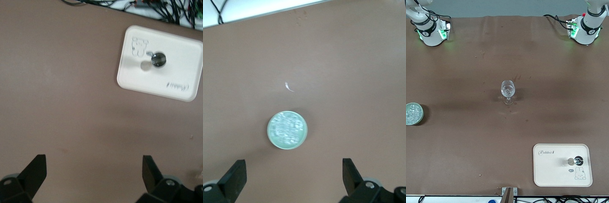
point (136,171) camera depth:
0.61 m
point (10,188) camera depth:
0.10 m
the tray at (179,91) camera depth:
0.61 m
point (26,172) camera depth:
0.12 m
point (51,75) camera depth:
0.57 m
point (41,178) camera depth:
0.14 m
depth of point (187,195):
0.10 m
